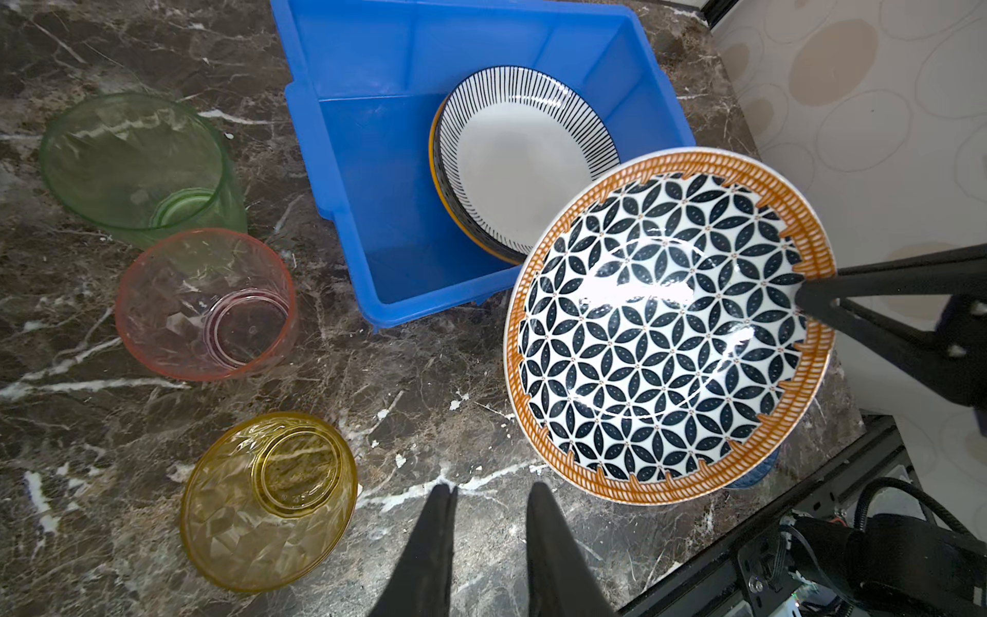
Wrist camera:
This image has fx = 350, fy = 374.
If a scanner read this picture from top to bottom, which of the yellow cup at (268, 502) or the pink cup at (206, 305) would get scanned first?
The pink cup.
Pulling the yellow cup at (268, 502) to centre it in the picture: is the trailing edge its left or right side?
Left.
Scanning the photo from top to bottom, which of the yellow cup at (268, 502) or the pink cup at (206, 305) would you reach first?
The pink cup.
